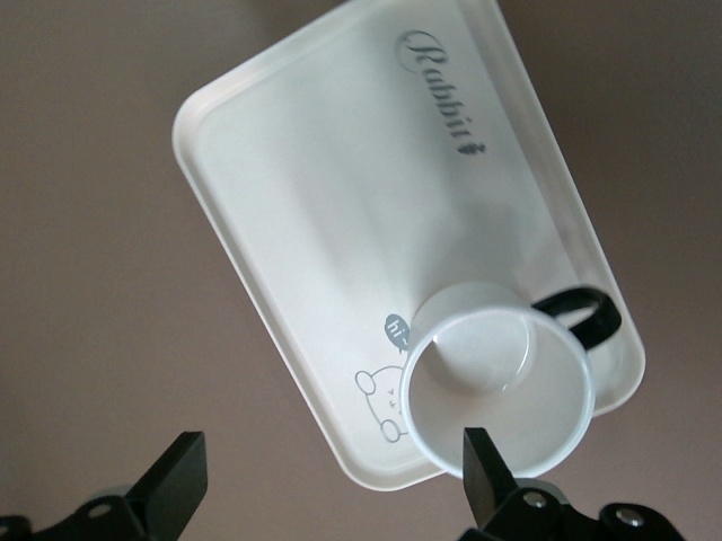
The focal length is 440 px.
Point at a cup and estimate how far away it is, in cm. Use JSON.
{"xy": [494, 363], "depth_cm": 29.6}
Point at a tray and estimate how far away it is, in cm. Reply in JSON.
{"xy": [372, 166], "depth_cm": 28.5}
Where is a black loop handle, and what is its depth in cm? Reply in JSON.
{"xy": [602, 324], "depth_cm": 22.1}
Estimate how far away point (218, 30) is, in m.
0.28
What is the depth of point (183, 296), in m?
0.32
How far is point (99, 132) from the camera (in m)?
0.31
